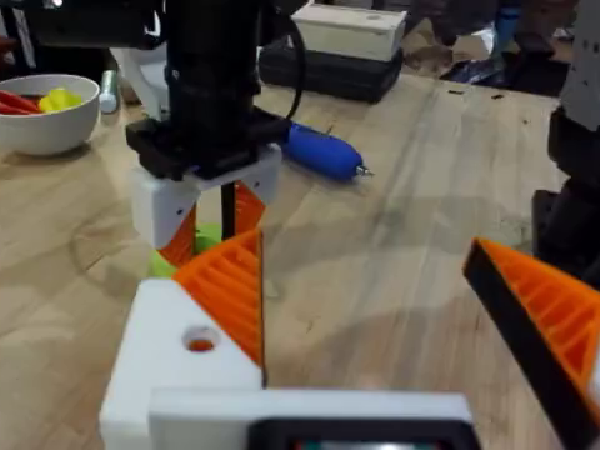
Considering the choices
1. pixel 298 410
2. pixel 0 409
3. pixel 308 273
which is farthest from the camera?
pixel 308 273

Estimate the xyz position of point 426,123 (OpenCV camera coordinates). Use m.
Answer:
(0.197, -0.160, 0.738)

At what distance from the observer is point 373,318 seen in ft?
1.277

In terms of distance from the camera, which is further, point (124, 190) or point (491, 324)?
point (124, 190)

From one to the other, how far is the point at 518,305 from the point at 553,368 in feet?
0.085

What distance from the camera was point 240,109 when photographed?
29.2cm

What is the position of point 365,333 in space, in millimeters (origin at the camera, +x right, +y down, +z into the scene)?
(53, 88, 375)

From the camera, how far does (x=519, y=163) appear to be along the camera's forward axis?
0.648 meters

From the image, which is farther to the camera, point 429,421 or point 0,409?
point 0,409

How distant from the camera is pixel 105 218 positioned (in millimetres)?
471

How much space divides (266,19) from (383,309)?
248mm

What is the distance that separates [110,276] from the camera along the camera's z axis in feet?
1.314

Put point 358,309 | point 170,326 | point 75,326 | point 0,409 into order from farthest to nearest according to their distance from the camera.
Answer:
point 358,309 > point 75,326 > point 0,409 > point 170,326

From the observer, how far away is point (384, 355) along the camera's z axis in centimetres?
35.8

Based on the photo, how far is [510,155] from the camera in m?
0.665

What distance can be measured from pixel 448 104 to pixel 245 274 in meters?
0.737

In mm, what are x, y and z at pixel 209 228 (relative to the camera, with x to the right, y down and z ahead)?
(-89, 3, 439)

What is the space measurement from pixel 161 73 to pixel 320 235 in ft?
0.762

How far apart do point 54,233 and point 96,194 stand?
0.079 meters

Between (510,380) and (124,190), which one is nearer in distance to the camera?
(510,380)

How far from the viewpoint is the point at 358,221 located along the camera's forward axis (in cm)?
50.3

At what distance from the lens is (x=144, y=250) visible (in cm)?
43.3

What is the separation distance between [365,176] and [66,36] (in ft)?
1.310
